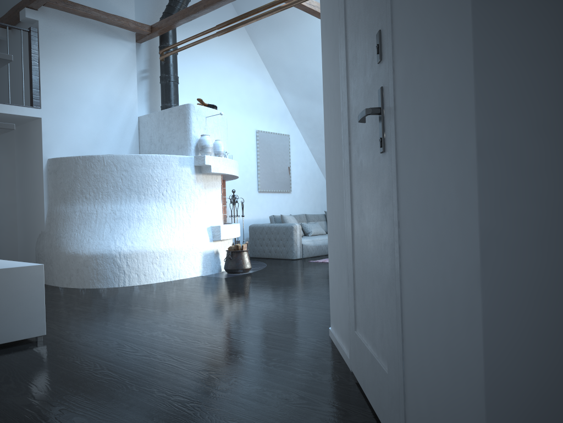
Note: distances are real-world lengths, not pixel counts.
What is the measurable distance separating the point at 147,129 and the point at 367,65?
229 inches

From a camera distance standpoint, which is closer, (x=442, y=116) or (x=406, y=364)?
(x=442, y=116)

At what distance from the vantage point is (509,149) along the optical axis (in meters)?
0.89

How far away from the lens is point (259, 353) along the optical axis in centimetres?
278

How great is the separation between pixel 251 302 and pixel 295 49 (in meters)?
6.04

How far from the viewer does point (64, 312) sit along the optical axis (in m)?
4.23

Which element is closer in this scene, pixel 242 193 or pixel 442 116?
pixel 442 116

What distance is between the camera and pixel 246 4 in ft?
29.2

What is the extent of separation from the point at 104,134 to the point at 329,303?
14.4ft

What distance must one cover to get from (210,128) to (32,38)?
98.0 inches

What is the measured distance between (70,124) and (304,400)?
5.68 meters

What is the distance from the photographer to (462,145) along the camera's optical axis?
3.26 feet

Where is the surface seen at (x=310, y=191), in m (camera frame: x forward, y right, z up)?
(10.65, 0.63, 0.43)

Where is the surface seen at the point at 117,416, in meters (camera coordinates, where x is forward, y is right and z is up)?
(1.96, -0.66, -0.82)

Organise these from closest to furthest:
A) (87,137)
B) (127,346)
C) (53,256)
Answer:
(127,346)
(53,256)
(87,137)

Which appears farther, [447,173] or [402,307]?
[402,307]

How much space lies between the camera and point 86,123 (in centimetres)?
669

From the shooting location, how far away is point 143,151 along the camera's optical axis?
7236mm

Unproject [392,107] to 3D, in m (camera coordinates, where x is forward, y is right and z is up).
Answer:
(1.50, 0.34, 0.32)

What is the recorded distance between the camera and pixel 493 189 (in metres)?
0.91

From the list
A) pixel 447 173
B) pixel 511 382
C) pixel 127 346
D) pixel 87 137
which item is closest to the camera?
pixel 511 382

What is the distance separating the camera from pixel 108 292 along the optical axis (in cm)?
525

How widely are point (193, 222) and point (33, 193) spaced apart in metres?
2.15
